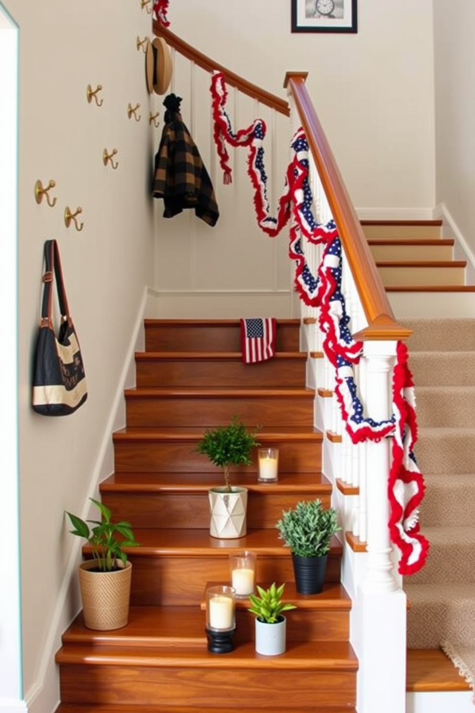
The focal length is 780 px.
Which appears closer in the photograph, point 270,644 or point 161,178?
point 270,644

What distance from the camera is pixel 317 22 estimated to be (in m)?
5.03

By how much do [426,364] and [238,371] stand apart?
835mm

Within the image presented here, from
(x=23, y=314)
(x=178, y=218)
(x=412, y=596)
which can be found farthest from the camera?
(x=178, y=218)

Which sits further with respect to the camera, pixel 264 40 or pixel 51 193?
pixel 264 40

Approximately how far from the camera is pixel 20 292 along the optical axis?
6.72 ft

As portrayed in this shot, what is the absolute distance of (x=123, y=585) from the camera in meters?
2.40

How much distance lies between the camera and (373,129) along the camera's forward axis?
5059 mm

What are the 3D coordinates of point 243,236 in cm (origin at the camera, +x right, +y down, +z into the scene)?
(4, -73, 470)

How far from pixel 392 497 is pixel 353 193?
128 inches

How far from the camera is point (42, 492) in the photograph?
2227 millimetres

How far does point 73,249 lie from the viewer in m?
2.58

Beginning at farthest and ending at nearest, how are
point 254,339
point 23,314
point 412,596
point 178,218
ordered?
point 178,218
point 254,339
point 412,596
point 23,314

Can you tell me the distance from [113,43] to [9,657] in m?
2.35

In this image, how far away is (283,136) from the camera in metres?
4.81

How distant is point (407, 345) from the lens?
363 centimetres

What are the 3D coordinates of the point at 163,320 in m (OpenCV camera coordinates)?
(-0.37, -0.18, 3.82)

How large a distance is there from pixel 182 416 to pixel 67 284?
969mm

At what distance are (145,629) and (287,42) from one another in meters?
3.94

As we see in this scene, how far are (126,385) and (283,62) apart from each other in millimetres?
2723

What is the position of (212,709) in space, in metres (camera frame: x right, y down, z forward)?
(-0.07, 1.04, 2.29)

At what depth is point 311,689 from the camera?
231cm

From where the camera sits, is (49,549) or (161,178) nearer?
(49,549)
